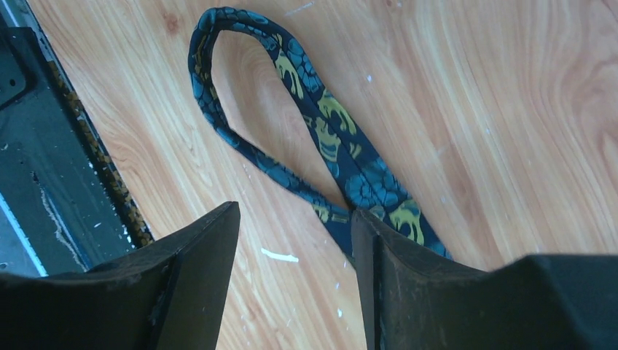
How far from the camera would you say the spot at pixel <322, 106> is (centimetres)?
Somewhere near 21.9 centimetres.
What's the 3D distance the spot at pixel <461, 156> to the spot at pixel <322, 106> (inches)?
That's roughly 4.1 inches.
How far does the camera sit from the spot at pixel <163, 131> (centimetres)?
The spot at pixel <163, 131> sits about 26.9 centimetres away.
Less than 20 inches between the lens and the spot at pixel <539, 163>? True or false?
true
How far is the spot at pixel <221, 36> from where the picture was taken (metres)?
The depth is 0.241 metres.
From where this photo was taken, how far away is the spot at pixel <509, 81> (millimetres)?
Around 205 millimetres.
